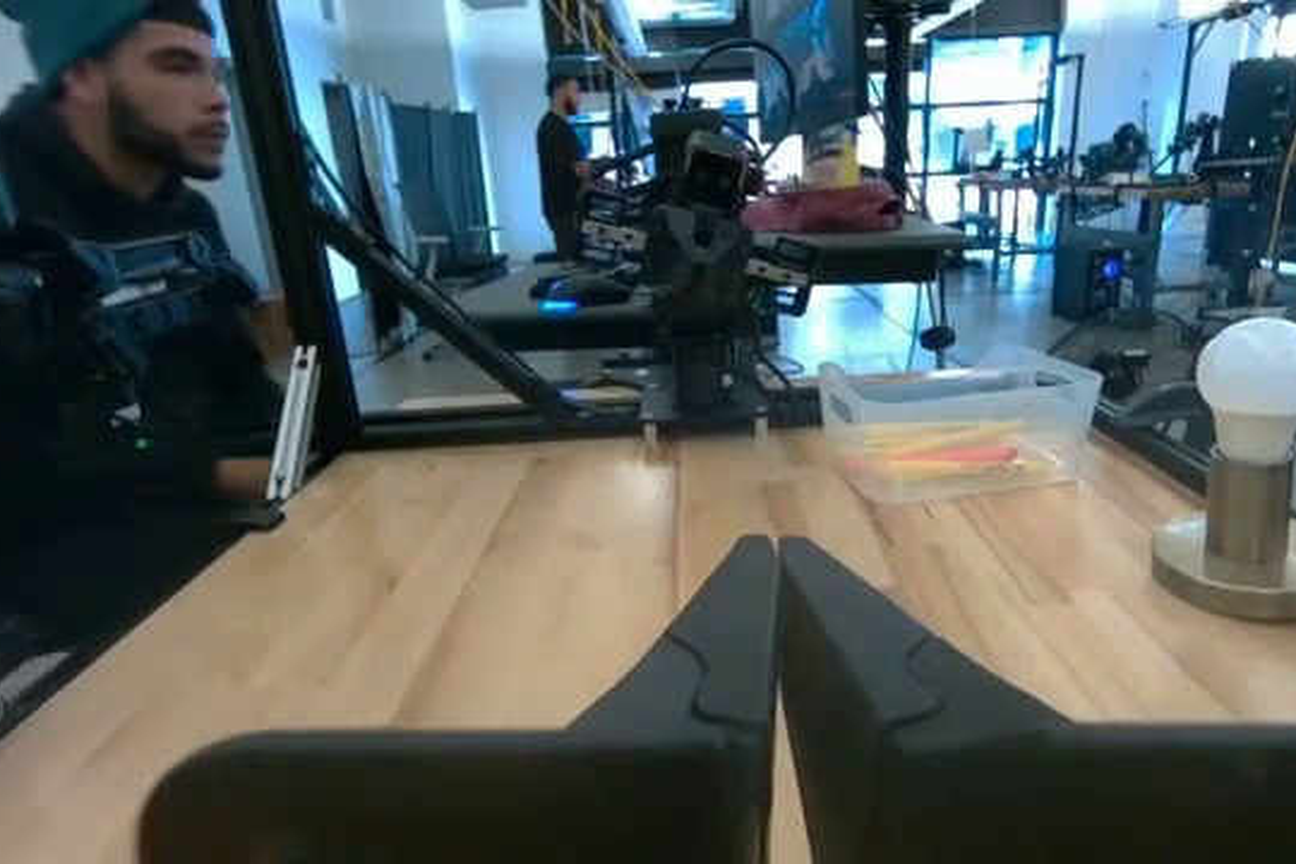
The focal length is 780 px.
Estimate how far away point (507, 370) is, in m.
0.740
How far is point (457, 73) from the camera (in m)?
4.364
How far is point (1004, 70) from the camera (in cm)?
426.5
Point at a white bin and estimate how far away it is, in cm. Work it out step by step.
Pixel: (975, 430)
Edge pixels: (830, 438), (1092, 409)
Size in pixels = sqrt((1092 - 830)^2 + (438 - 409)^2) = 264 px
Physical size: about 19.7 cm
Distance = focal length * physical size / size in pixels = 780 * 19.7 / 264 = 58.2 cm
